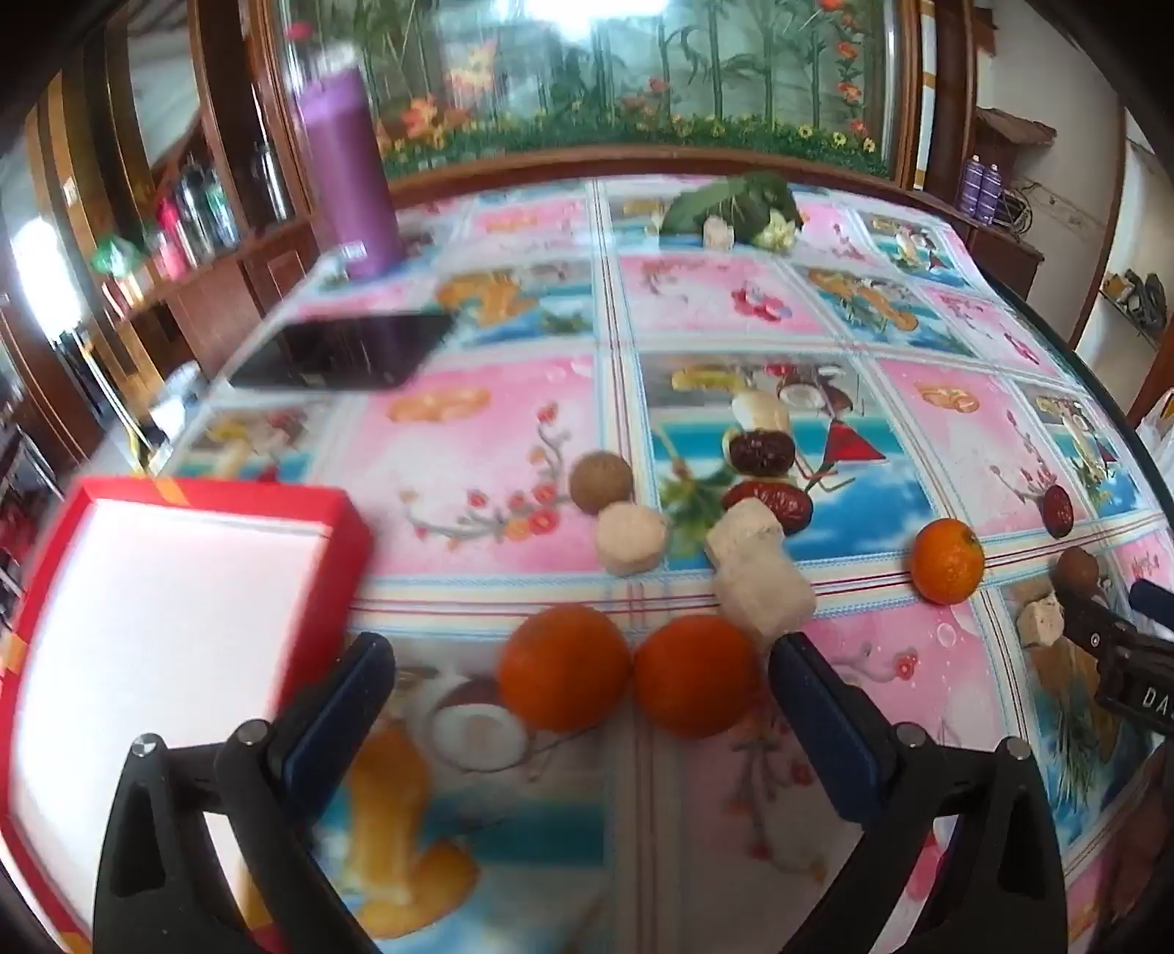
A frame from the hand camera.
In a depth visualization where nearer surfaces are drawn brighter, which would appear darker, the purple bottle seen at (348, 170) or the orange seen at (564, 667)?
=> the purple bottle
Counting sideways only, which of the brown fruit seen at (601, 478) or the purple bottle seen at (348, 170) sits farther from the right side of the frame?
=> the purple bottle
If this photo were converted to a disparity image with closer points shown lighter, which would be darker, the orange seen at (564, 667) or the purple bottle seen at (348, 170)?
=> the purple bottle
With y growing downward, would a filter keeping objects whose y is greater than the y of the brown fruit seen at (601, 478) keep the purple bottle seen at (348, 170)?
=> no
After rotating the image 180 degrees, is the brown fruit seen at (601, 478) on the left or right of the purple bottle seen at (348, 170)?
=> left
